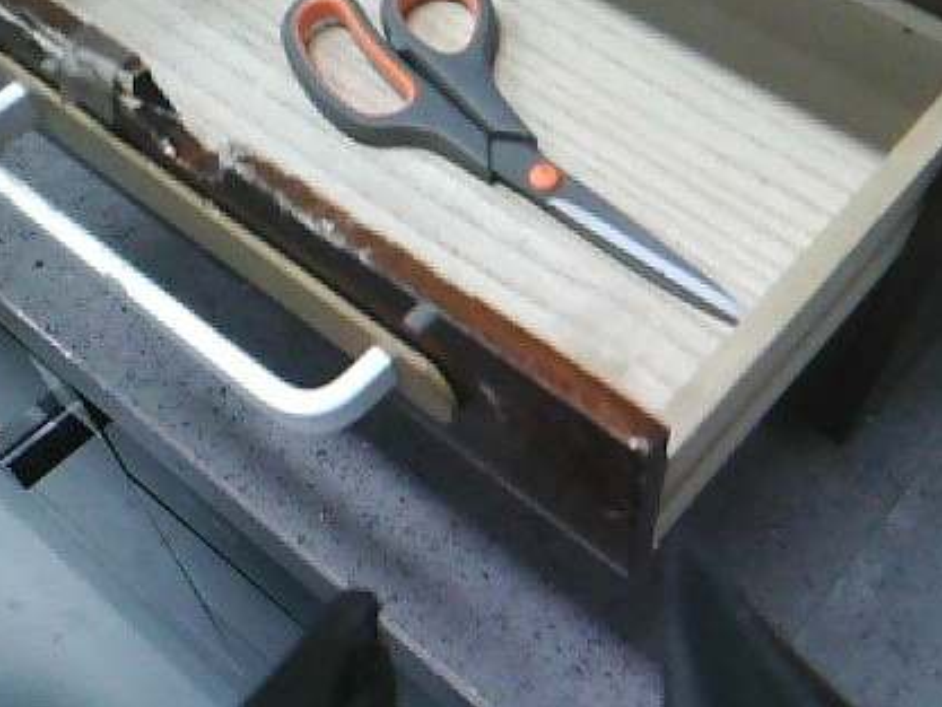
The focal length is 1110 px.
From the wrist camera's view, on which side of the gripper, left or right, could another object sit while sharing the white handle at (x=5, y=116)'s side?
a) left
b) right
=> a
Would the white handle at (x=5, y=116) get closer to the centre if the camera's view shifted left?
a) yes
b) no
=> a
